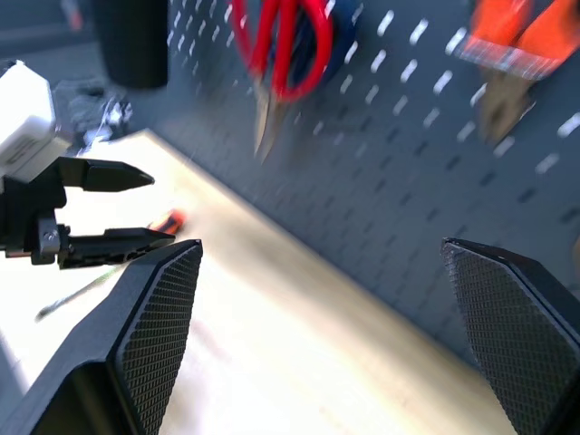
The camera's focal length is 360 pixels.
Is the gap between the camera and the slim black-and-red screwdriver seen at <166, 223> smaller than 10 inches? No.
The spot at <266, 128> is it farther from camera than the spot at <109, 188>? Yes.
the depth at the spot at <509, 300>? The depth is 2.9 inches.
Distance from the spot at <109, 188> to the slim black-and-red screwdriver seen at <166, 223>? Straight line: 6.0 inches.
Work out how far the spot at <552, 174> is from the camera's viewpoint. That's 7.6 inches.
